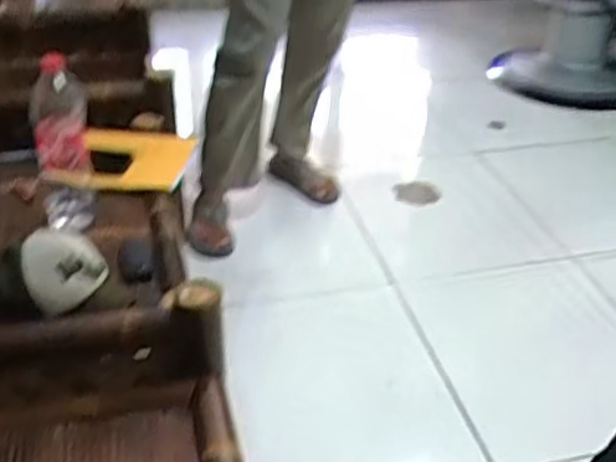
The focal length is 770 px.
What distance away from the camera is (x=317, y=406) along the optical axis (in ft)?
6.62

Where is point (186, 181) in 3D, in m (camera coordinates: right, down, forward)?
(-0.268, -0.109, 1.702)

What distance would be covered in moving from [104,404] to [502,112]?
1.69 meters

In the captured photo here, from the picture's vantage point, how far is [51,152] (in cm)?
126.7

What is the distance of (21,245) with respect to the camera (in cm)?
113.7

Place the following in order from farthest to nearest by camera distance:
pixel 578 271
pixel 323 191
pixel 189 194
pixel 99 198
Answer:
1. pixel 323 191
2. pixel 578 271
3. pixel 189 194
4. pixel 99 198

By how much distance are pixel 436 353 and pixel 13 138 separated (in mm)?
1042

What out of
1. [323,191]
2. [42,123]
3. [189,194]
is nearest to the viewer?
[42,123]

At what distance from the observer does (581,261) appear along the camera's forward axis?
194.9cm

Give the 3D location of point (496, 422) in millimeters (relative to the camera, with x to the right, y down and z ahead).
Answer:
(470, 480, 1915)

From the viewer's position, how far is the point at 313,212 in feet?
6.68

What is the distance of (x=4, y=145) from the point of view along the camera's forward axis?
4.805 ft

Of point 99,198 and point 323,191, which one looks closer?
point 99,198

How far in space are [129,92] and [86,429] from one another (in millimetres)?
671

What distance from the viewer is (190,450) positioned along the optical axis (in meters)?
1.02

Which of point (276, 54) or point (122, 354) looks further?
point (276, 54)

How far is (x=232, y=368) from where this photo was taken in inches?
79.58

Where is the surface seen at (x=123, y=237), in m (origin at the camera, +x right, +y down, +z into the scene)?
(-0.297, 0.011, 1.237)

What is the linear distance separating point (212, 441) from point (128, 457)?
113 mm

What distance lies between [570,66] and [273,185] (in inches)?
40.33

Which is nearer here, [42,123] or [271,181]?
[42,123]

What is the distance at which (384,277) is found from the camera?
2.03 metres

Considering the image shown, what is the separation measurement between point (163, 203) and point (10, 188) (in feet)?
0.95
